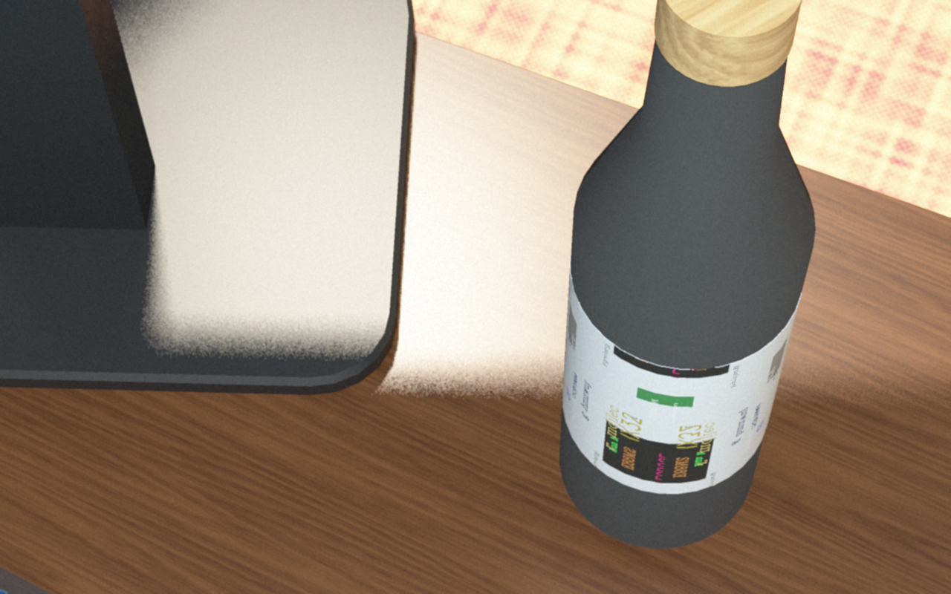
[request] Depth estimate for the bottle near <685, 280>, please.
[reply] 46.6 cm
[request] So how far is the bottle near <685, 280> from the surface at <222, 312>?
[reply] 20.5 cm
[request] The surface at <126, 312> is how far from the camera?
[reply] 62.5 cm
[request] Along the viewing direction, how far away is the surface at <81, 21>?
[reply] 54.6 cm
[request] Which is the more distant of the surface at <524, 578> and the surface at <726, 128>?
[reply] The surface at <524, 578>
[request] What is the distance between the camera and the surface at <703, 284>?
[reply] 46.6 cm
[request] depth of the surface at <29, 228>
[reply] 64.1 cm
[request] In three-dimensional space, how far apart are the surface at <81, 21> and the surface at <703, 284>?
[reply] 19.6 cm
